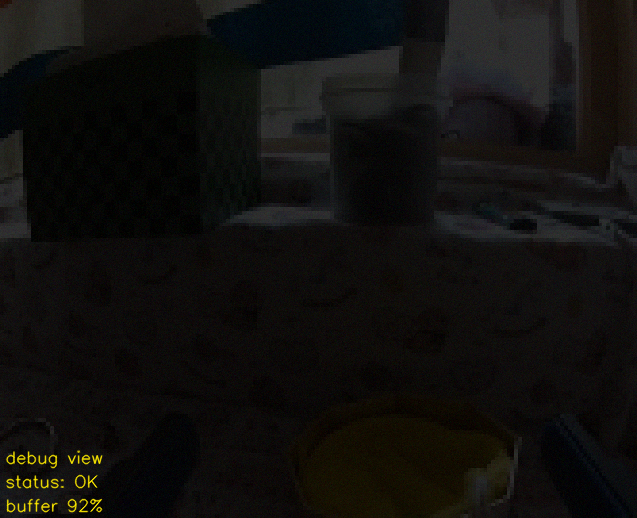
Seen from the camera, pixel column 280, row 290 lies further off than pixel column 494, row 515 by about 14.1 centimetres.
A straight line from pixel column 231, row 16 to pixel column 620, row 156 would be 38.8 centimetres long.
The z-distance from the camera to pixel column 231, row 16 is 31.5 centimetres.
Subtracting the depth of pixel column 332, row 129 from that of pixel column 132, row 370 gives 4.4 centimetres.
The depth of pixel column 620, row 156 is 30.6 centimetres.
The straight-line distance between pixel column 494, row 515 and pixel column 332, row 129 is 25.4 centimetres.
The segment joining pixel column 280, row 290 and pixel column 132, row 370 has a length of 16.3 centimetres.
